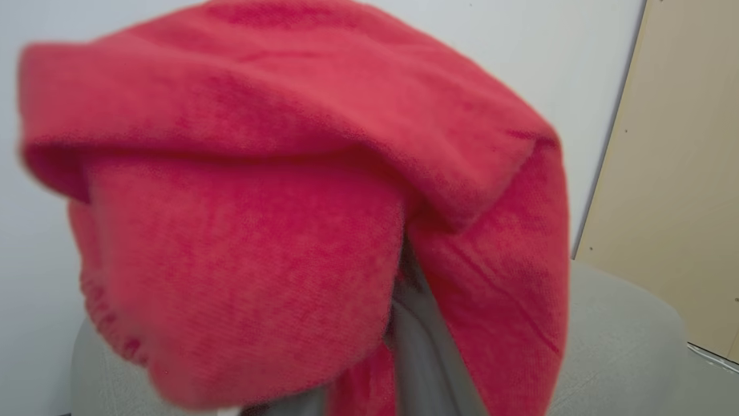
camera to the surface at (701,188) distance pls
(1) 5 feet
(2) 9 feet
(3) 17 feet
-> 1
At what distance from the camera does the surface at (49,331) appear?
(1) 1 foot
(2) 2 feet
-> 2
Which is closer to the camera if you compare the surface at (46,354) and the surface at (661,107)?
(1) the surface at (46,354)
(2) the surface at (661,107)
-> 1
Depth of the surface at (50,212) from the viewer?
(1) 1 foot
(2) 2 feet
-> 2
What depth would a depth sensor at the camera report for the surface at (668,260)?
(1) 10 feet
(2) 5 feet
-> 2
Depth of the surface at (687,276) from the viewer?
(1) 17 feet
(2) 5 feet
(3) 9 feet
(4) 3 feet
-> 2
